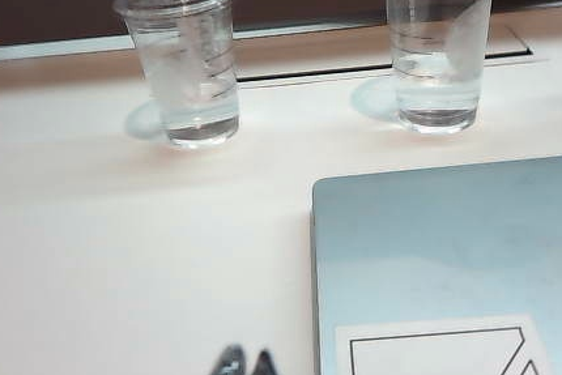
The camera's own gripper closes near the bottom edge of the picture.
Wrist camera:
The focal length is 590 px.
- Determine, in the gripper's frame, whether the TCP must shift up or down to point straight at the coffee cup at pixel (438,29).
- Down
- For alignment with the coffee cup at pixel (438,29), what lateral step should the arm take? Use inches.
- Right: 4.0 in
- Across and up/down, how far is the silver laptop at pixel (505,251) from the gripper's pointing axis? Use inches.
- Right: 4.4 in, then down: 5.0 in
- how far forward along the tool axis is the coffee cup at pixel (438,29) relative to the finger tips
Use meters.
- ~0.349 m
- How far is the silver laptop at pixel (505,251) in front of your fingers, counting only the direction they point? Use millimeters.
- ~182 mm
